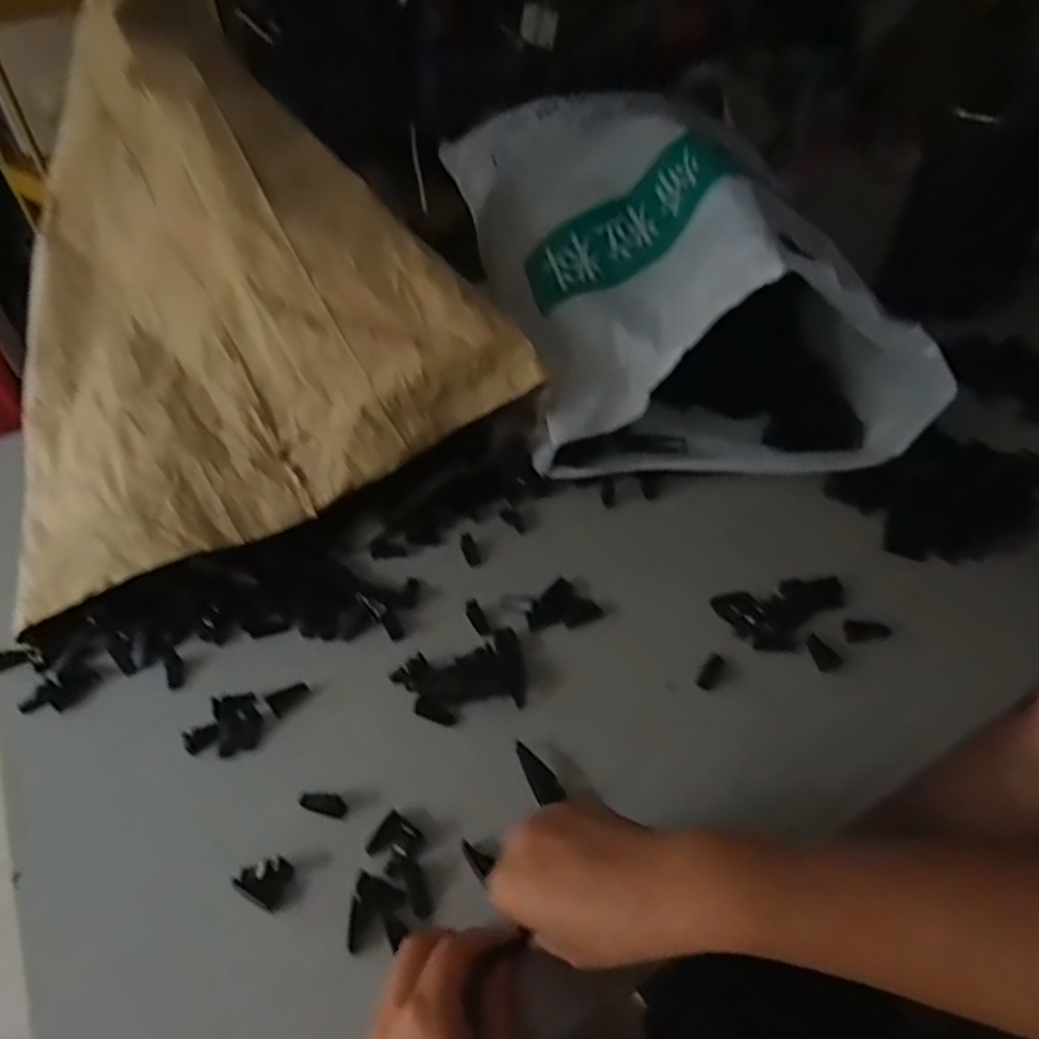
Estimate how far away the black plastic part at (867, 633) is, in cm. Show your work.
Endpoints: (842, 630), (892, 632)
Real size ≈ 3.7 cm
Size in the image = sqrt((892 - 842)^2 + (632 - 630)^2) = 50 px
Focal length ≈ 730 px
Depth = focal length * real size / size in the image = 730 * 3.7 / 50 = 54.0 cm
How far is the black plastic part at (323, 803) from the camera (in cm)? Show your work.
Endpoints: (299, 796), (349, 811)
Real size ≈ 3.3 cm
Size in the image = sqrt((349 - 299)^2 + (811 - 796)^2) = 52 px
Depth = focal length * real size / size in the image = 730 * 3.3 / 52 = 46.3 cm
